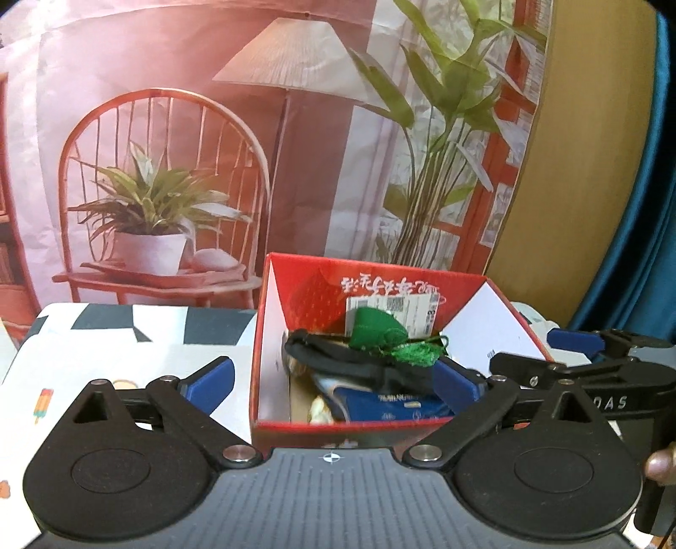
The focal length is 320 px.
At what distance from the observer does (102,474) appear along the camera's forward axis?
0.141 feet

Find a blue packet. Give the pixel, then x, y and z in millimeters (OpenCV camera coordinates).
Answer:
(397, 408), at (61, 115, 277)

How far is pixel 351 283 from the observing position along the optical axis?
15.38 inches

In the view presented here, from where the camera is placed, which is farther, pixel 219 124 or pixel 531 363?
pixel 219 124

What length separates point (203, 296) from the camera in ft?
1.916

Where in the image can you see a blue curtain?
[647,211]

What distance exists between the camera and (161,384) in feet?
0.289

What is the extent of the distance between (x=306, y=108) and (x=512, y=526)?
51.5cm

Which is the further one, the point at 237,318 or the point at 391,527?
the point at 237,318

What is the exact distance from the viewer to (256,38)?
0.353 m

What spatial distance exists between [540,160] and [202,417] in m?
0.734

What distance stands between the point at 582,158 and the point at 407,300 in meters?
0.535

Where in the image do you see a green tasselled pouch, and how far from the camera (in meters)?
(376, 334), 0.379 meters

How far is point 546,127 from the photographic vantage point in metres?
0.495

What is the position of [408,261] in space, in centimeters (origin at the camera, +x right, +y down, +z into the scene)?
(15.9, -4.9, 64.4)

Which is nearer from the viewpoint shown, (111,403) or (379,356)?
(111,403)

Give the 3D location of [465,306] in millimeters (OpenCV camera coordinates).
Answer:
(193, 31, 429)

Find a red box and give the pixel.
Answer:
(271, 338)

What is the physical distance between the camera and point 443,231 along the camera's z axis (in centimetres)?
61.4

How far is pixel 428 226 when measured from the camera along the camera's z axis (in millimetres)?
602

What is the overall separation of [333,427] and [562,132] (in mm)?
708

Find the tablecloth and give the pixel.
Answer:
(106, 351)
